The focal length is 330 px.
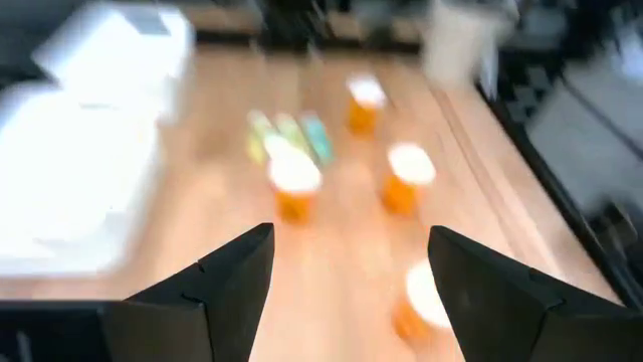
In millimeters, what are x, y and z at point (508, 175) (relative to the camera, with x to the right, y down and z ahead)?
(255, -13, 448)

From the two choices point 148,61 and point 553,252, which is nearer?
point 553,252

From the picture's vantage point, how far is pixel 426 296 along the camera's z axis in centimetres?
25.8

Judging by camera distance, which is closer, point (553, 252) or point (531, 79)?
point (553, 252)

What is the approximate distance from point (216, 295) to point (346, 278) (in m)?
0.275

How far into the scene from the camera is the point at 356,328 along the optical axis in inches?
11.58

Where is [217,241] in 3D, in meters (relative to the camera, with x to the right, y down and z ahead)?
(-0.112, 0.060, 0.340)

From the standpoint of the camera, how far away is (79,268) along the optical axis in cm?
29.8

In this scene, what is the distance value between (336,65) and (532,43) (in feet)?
1.465

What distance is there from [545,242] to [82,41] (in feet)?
2.198

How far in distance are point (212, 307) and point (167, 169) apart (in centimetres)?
38.4

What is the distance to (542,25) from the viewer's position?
2.267 feet

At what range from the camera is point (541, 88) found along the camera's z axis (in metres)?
0.680

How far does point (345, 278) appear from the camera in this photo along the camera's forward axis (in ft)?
1.069

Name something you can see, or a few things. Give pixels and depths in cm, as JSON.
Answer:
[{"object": "orange bottles", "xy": [294, 188], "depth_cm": 32.6}]

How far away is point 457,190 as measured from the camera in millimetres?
420

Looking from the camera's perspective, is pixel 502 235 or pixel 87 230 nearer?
pixel 87 230

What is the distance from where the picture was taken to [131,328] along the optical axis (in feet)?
0.135
